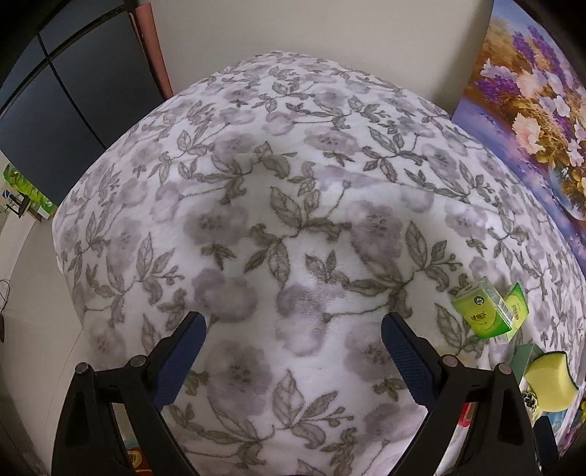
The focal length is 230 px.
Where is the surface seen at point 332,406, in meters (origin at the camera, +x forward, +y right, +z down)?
(0.160, 0.035, 0.135)

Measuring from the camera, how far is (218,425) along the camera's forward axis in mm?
153

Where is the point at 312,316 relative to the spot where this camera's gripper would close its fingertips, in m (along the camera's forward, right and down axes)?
(0.061, 0.018, 0.022)

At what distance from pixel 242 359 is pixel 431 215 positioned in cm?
25.3

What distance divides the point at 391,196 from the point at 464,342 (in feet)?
0.595

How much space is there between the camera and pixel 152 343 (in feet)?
0.596

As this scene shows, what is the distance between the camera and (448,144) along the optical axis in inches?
10.99

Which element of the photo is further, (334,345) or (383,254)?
(383,254)

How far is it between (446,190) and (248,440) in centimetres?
36.4

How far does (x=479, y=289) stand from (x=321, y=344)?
0.154m

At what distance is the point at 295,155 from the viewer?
0.862 ft

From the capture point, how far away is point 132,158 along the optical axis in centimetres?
28.5

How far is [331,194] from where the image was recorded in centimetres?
23.8

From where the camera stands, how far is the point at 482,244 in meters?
0.212

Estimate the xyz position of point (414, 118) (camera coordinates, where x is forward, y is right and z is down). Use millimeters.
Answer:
(302, 215, -236)

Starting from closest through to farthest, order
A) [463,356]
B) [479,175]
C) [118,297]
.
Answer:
[463,356], [118,297], [479,175]

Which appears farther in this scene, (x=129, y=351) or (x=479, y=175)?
(x=479, y=175)

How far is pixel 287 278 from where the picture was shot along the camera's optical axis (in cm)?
20.5

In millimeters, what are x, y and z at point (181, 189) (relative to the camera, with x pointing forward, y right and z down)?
(248, -138, -77)

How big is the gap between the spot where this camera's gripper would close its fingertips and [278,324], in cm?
6.7

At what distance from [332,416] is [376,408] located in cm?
4.1

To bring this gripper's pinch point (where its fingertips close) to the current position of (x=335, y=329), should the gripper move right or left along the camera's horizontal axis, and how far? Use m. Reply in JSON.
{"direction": "right", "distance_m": 0.038}

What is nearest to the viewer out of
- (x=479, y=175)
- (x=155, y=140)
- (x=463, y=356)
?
(x=463, y=356)

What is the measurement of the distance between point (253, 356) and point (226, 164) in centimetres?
22.0

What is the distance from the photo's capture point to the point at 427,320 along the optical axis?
184 mm

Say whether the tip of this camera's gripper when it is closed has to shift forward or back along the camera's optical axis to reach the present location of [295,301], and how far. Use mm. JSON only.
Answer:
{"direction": "forward", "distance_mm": 66}

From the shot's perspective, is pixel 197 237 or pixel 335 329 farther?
pixel 197 237
